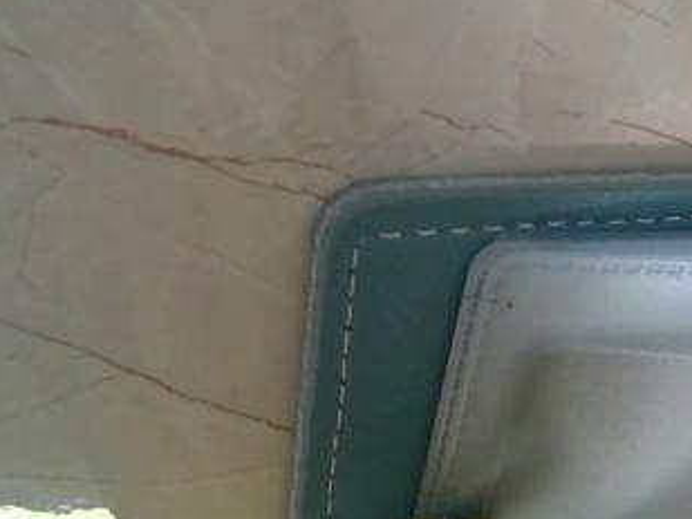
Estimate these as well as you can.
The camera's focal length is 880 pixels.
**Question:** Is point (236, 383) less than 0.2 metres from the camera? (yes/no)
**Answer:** yes

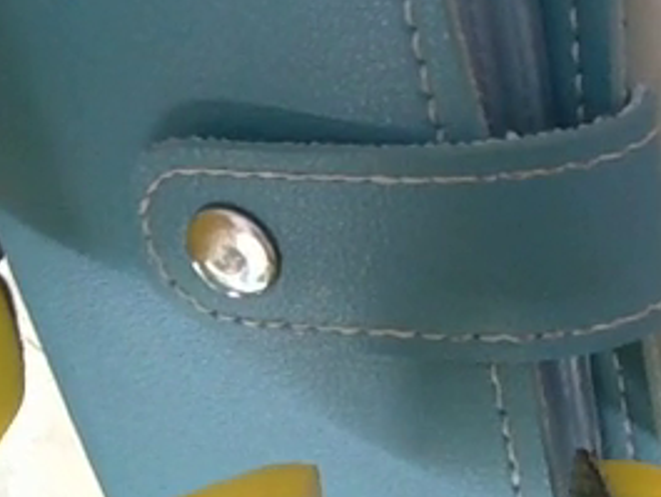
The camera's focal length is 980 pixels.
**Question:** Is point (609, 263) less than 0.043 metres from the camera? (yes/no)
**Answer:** no

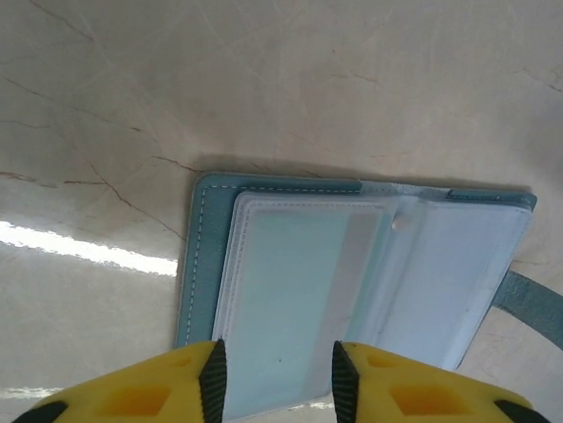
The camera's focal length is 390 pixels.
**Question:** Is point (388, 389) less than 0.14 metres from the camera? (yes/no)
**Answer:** yes

